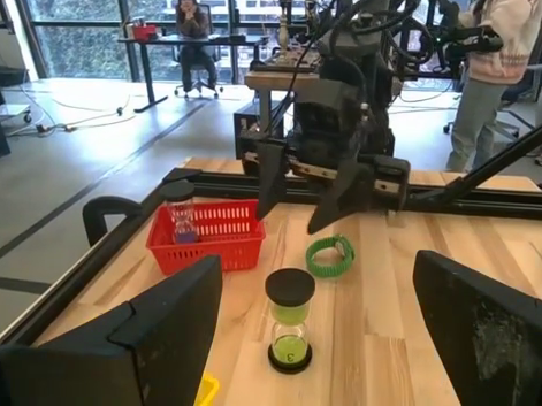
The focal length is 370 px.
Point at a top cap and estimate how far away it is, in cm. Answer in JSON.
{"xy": [290, 281], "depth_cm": 35.0}
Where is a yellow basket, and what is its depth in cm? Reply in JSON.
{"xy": [211, 384], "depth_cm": 30.2}
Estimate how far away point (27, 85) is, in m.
4.86
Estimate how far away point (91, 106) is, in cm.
445.5
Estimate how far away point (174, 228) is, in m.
0.56
